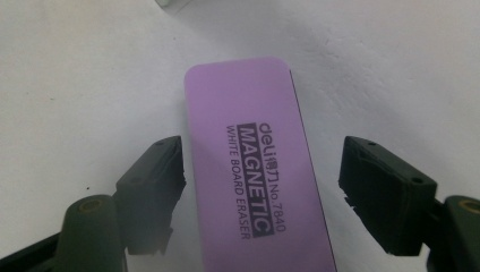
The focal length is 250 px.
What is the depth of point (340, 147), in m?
0.137
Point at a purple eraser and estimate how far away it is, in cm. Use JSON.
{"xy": [264, 234], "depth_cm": 9.7}
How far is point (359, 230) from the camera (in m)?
0.125
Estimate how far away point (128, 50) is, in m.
0.146
